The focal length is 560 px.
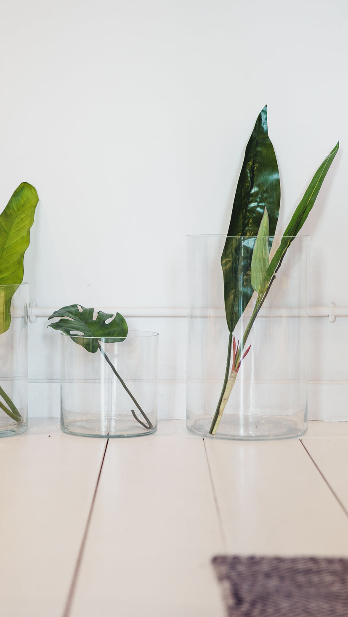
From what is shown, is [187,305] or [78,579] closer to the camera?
[78,579]

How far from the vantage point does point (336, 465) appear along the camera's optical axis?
0.82m

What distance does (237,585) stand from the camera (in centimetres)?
46

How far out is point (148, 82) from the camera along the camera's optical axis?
3.65 feet

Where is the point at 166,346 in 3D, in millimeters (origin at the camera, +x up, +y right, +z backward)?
(-77, -14, -1116)

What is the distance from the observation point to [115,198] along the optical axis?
111 centimetres

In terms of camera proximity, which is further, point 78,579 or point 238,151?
point 238,151

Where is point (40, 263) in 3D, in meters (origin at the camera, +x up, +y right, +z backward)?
(0.09, -0.27, -1.11)

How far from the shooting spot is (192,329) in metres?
1.01

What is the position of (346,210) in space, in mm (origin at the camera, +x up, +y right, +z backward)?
(194, 342, -1115)

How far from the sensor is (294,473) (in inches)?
30.6

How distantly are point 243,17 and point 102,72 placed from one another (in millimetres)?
299

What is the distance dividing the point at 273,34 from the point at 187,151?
285 millimetres

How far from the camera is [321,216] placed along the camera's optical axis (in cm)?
112

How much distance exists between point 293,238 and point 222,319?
0.61 feet

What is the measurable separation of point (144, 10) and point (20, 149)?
1.21ft

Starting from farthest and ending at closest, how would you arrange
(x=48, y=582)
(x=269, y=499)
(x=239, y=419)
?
(x=239, y=419) > (x=269, y=499) > (x=48, y=582)

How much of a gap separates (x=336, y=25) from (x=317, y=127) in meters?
0.20

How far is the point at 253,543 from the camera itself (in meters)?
0.55

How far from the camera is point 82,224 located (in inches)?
43.7

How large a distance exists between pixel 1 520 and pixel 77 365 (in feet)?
1.27

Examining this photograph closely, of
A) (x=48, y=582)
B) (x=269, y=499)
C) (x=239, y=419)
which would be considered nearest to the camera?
(x=48, y=582)

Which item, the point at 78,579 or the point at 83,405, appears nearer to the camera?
the point at 78,579
